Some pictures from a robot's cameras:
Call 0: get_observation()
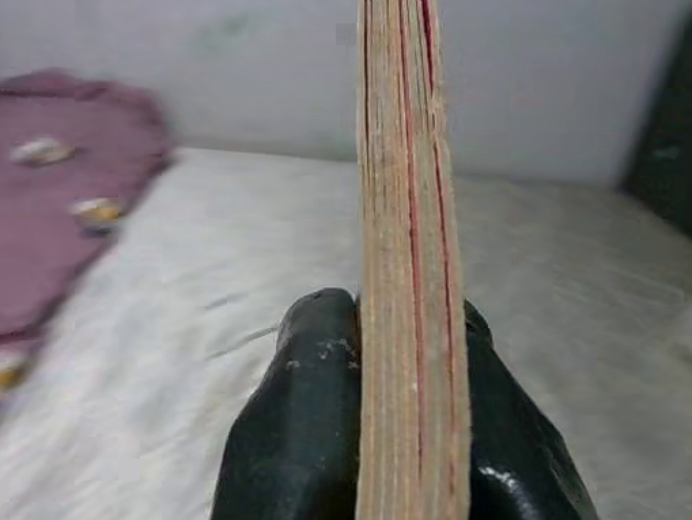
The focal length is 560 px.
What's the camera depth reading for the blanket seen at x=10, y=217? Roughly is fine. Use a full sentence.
The camera is separated from the blanket seen at x=10, y=217 by 935 mm.
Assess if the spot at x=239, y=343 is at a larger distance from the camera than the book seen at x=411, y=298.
yes
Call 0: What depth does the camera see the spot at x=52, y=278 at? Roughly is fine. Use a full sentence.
The z-distance from the camera to the spot at x=52, y=278 is 810 mm.
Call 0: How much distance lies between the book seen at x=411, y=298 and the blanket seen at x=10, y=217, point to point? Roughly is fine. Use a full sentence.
The blanket seen at x=10, y=217 lies at a distance from the book seen at x=411, y=298 of about 1048 mm.
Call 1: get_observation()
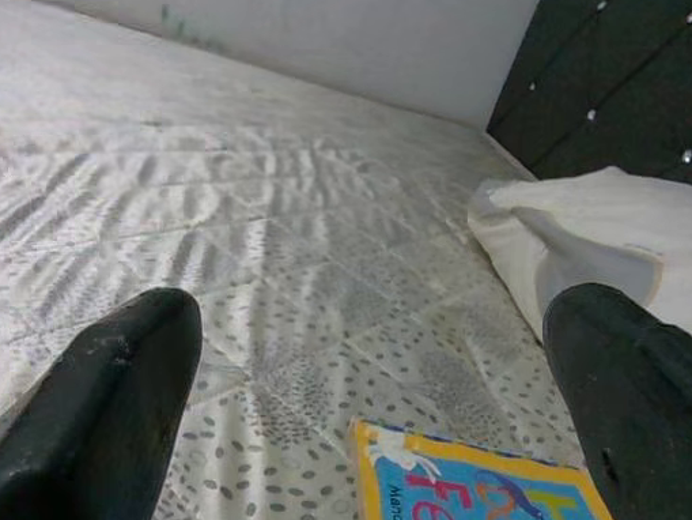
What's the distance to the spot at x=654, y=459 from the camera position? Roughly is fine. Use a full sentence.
From where the picture was taken, the spot at x=654, y=459 is about 69 mm away.
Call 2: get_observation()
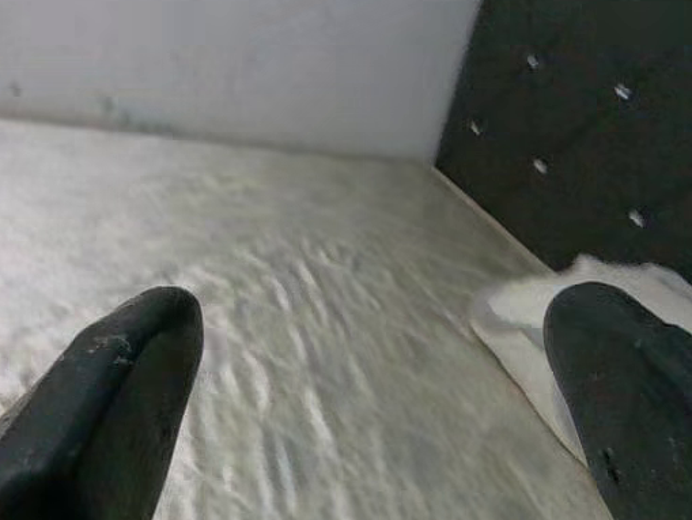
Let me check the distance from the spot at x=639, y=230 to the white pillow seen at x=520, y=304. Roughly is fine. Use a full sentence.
The 3D distance between the spot at x=639, y=230 and the white pillow seen at x=520, y=304 comes to 321 mm.
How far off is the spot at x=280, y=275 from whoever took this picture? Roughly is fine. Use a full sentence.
The image puts the spot at x=280, y=275 at a depth of 877 mm.
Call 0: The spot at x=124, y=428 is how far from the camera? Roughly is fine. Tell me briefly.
The spot at x=124, y=428 sits 599 mm from the camera.
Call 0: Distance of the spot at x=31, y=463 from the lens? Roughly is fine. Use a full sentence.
Looking through the camera, the spot at x=31, y=463 is about 544 mm away.
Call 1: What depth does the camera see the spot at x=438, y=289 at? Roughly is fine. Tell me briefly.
The spot at x=438, y=289 is at a depth of 610 mm.
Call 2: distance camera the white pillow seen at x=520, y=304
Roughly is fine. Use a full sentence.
The distance from the camera to the white pillow seen at x=520, y=304 is 764 mm.
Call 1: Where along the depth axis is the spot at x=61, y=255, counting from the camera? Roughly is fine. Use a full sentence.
The camera is separated from the spot at x=61, y=255 by 448 mm.
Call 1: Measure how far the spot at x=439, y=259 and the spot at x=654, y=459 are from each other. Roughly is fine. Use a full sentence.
The spot at x=654, y=459 lies at a distance from the spot at x=439, y=259 of about 618 mm.
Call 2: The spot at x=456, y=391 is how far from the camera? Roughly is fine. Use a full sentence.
In camera coordinates, the spot at x=456, y=391 has a depth of 721 mm.
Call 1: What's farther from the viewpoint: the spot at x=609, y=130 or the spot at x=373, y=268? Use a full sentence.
Between the spot at x=609, y=130 and the spot at x=373, y=268, the object deeper in the scene is the spot at x=609, y=130.
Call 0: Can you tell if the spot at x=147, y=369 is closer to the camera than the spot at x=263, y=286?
yes
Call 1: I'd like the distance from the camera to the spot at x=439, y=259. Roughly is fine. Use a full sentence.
The distance between the camera and the spot at x=439, y=259 comes out to 681 mm.
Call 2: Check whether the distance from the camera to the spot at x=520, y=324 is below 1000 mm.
yes
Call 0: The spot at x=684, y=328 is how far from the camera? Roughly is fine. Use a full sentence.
The image puts the spot at x=684, y=328 at a depth of 854 mm.
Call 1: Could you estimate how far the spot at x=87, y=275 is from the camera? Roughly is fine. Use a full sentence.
From where the picture was taken, the spot at x=87, y=275 is about 435 mm away.
